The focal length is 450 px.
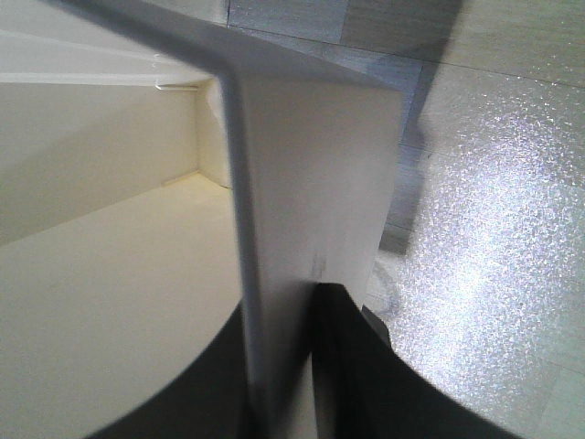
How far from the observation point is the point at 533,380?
2.220 ft

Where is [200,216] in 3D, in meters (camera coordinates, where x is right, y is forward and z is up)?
(-0.095, 0.452, -0.012)

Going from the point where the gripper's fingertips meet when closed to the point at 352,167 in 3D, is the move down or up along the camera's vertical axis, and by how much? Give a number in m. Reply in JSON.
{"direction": "up", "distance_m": 0.042}

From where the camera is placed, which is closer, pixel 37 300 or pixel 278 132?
pixel 278 132

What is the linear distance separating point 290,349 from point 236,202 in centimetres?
3.9

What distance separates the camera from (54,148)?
40.0 cm

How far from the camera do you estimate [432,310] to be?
2.386ft

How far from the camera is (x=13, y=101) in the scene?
349 millimetres

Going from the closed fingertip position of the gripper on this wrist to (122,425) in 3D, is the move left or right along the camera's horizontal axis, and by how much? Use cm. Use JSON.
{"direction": "left", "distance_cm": 2.3}

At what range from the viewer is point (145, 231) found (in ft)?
1.390

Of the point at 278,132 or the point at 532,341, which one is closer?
the point at 278,132

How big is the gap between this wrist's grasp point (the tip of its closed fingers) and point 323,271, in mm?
15

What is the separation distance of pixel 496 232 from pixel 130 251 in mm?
477

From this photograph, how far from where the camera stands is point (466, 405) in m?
1.048

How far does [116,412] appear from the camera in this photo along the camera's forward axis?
233 millimetres

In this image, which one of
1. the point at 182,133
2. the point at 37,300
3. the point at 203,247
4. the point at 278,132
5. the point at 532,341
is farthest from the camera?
the point at 532,341

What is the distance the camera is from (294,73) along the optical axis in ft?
0.288

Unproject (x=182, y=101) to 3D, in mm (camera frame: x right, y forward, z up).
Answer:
(-132, 527, 121)

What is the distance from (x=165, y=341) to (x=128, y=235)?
0.546 ft

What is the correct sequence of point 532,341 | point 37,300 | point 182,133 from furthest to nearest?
point 532,341, point 182,133, point 37,300

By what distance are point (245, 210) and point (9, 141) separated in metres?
0.363

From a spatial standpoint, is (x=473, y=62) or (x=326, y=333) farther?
(x=473, y=62)

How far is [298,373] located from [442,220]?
0.602 metres

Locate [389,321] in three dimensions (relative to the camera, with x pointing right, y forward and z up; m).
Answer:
(0.151, 0.727, -0.187)

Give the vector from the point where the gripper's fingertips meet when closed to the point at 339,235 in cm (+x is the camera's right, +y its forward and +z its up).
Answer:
(1.3, 1.7, 2.1)

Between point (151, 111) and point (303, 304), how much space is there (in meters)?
0.451

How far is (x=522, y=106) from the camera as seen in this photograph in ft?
1.927
